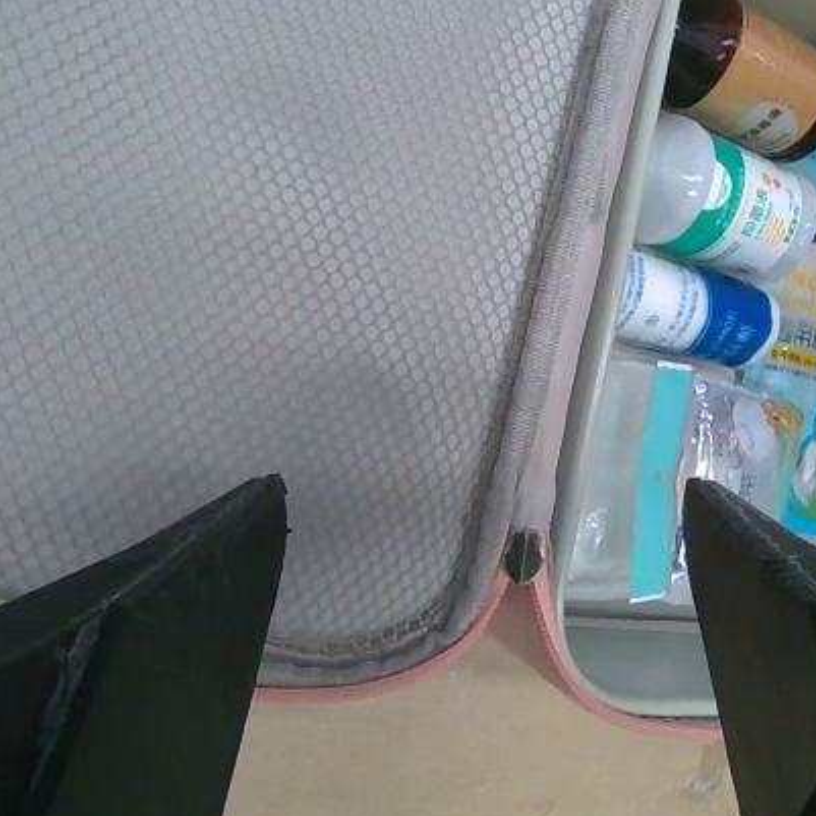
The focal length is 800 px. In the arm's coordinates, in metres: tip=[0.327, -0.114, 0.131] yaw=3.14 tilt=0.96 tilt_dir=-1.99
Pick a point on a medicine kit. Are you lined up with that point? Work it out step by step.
Medicine kit: pixel (253, 173)
Where the gripper would land if it went straight down: (390, 465)
Error right in the image ≈ -0.031 m
Error up in the image ≈ 0.066 m
Image right, in the arm's axes = (cos(yaw), sin(yaw)) = (cos(3.14), sin(3.14)) = (-1.000, 0.002)
Image up, in the arm's axes = (-sin(yaw), cos(yaw)) = (-0.002, -1.000)
Move = error right · image right + error up · image up = -0.031 · (-1.000, 0.002) + 0.066 · (-0.002, -1.000) = (0.031, -0.066) m
Goal = tip + move = (0.327, -0.114) + (0.031, -0.066) = (0.358, -0.180) m
Length of the move = √(0.031² + (-0.066)²) = 0.073 m
Lined up (within 0.02 m)? 0.073 ≥ 0.02, so no
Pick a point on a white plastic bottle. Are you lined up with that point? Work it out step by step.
White plastic bottle: pixel (723, 208)
Where the gripper would land if it went straight down: (390, 465)
Error right in the image ≈ 0.127 m
Error up in the image ≈ 0.077 m
Image right, in the arm's axes = (cos(yaw), sin(yaw)) = (cos(3.14), sin(3.14)) = (-1.000, 0.002)
Image up, in the arm's axes = (-sin(yaw), cos(yaw)) = (-0.002, -1.000)
Move = error right · image right + error up · image up = 0.127 · (-1.000, 0.002) + 0.077 · (-0.002, -1.000) = (-0.127, -0.077) m
Goal = tip + move = (0.327, -0.114) + (-0.127, -0.077) = (0.200, -0.191) m
Length of the move = √((-0.127)² + (-0.077)²) = 0.149 m
Lined up (within 0.02 m)? 0.149 ≥ 0.02, so no
